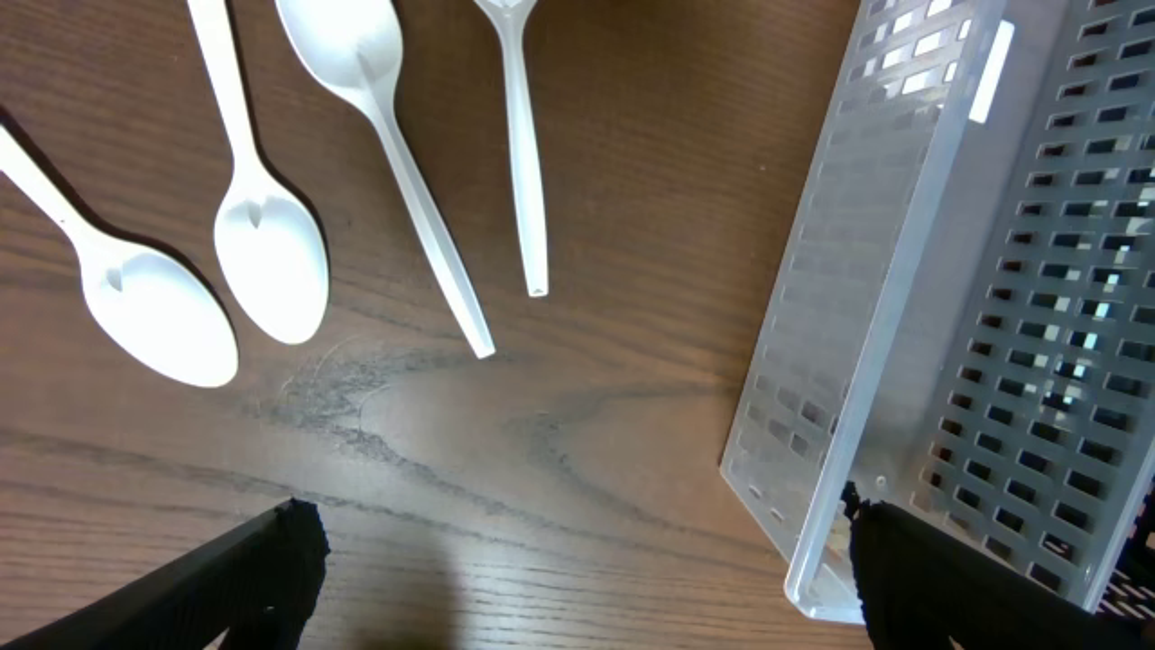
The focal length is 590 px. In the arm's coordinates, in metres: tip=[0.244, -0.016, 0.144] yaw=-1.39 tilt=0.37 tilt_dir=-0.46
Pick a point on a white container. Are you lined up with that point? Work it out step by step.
White container: at (951, 378)
Spot straight below the gripper: (495, 345)
Gap right in the picture ≈ 0.224 m
Gap up in the picture ≈ -0.022 m
Picture right, in the arm's axes = (cos(yaw), sin(yaw)) = (cos(-1.39), sin(-1.39)) = (0.180, -0.984)
Picture up, in the arm's axes = (-sin(yaw), cos(yaw)) = (0.984, 0.180)
Move = gap right * picture right + gap up * picture up = 0.224 * (0.180, -0.984) + (-0.022) * (0.984, 0.180) = (0.019, -0.224) m
Goal = tip + move = (0.244, -0.016) + (0.019, -0.224) = (0.263, -0.240) m
Distance to move = sqrt(0.019^2 + (-0.224)^2) = 0.225 m
Lined up (within 0.02 m)? 0.225 >= 0.02, so no
